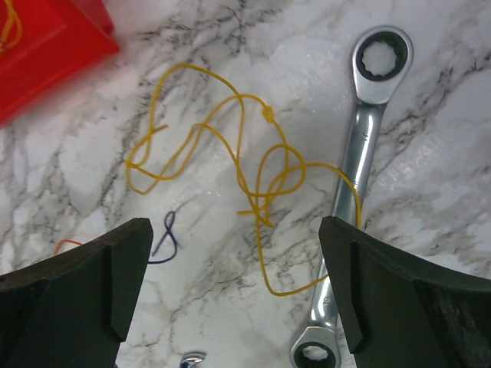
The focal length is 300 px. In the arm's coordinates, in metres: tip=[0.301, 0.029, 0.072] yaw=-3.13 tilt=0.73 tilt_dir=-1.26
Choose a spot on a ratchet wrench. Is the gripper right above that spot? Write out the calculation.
Ratchet wrench: at (374, 88)
Going straight down, the gripper lands at: (260, 199)
Offset right in the image ≈ 0.068 m
Offset up in the image ≈ 0.068 m
Image right, in the arm's axes = (cos(yaw), sin(yaw)) = (cos(-3.13), sin(-3.13)) = (-1.000, -0.012)
Image up, in the arm's axes = (-sin(yaw), cos(yaw)) = (0.012, -1.000)
Move = offset right × image right + offset up × image up = 0.068 × (-1.000, -0.012) + 0.068 × (0.012, -1.000) = (-0.067, -0.069) m
Target = tip + move = (0.301, 0.029) + (-0.067, -0.069) = (0.234, -0.040) m
Length of the move = √((-0.067)² + (-0.069)²) = 0.096 m
Lined up (within 0.02 m)? 0.096 ≥ 0.02, so no
